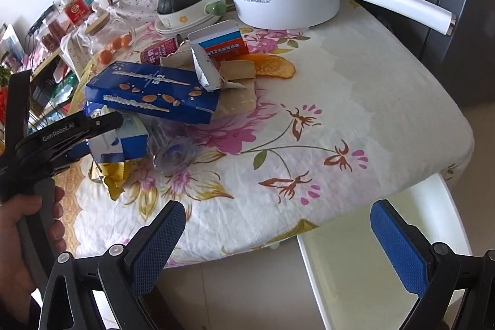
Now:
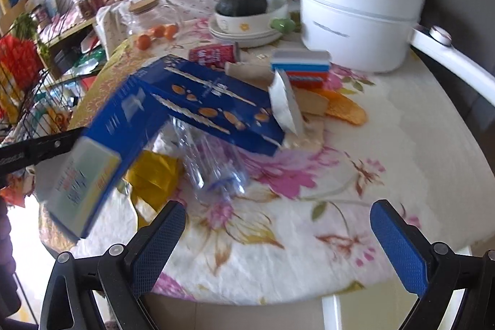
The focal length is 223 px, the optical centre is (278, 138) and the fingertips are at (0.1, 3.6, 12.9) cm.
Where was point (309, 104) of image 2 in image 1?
[237, 70]
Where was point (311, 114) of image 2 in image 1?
[243, 79]
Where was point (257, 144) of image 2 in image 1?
[193, 113]
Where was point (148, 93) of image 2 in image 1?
[101, 95]
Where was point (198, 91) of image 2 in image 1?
[140, 84]
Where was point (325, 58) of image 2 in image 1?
[234, 26]
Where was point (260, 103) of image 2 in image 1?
[193, 82]
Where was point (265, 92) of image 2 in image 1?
[194, 72]
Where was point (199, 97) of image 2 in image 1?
[142, 88]
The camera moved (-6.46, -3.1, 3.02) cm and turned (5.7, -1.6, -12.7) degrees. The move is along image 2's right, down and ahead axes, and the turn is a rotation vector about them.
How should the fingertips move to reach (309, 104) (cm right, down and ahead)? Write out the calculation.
In image 1: (237, 70)
Lens distortion: small
Corrected for the turn = (237, 70) rotated by (-5.7, 1.6, 12.7) degrees = (257, 87)
Parallax in x = 257 - 309 = -52 px
Pixels from centre = 257 - 278 = -21 px
Depth = (focal length · move right - pixels from centre · move ahead) / parallax = (223 · (-6.46) - (-21) · 3.02) / (-52) = (-1440.58 - (-63.42)) / (-52) = -1377.16 / (-52) = 26.5 cm
Right of the camera ≈ 3.7 cm
Down from the camera ≈ -4.2 cm
Offset = (right, down, depth) - fingertips = (3.7, -4.2, 26.5) - (0.1, 3.6, 12.9) = (3.6, -7.8, 13.6) cm
Between the fingers? no
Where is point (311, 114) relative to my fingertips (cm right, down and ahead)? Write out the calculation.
In image 1: (243, 79)
Lens distortion: small
Corrected for the turn = (243, 79) rotated by (-5.7, 1.6, 12.7) degrees = (261, 97)
Parallax in x = 261 - 311 = -50 px
Pixels from centre = 261 - 278 = -17 px
Depth = (focal length · move right - pixels from centre · move ahead) / parallax = (223 · (-6.46) - (-17) · 3.02) / (-50) = (-1440.58 - (-51.34)) / (-50) = -1389.24 / (-50) = 27.8 cm
Right of the camera = (x - centre x) · depth / focal length = (311 - 278) · 27.8 / 223 = 4.1 cm
Down from the camera = (y - centre y) · depth / focal length = (114 - 138) · 27.8 / 223 = -3.0 cm
Offset = (right, down, depth) - fingertips = (4.1, -3.0, 27.8) - (0.1, 3.6, 12.9) = (4.0, -6.6, 14.9) cm
Between the fingers? no
